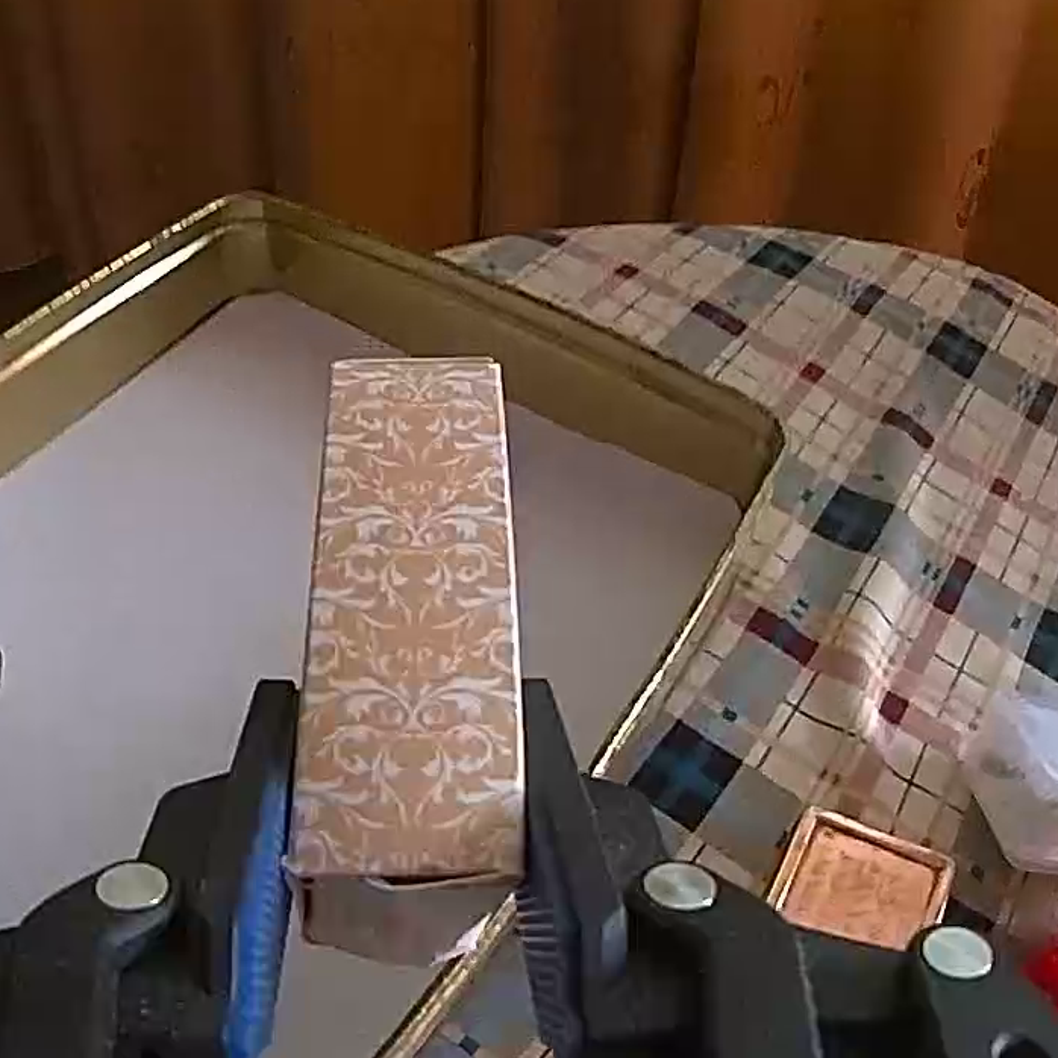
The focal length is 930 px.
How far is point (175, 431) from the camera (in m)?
0.284
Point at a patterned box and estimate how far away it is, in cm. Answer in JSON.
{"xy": [413, 788], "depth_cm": 9.6}
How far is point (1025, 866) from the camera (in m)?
0.168
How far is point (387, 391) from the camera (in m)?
0.134
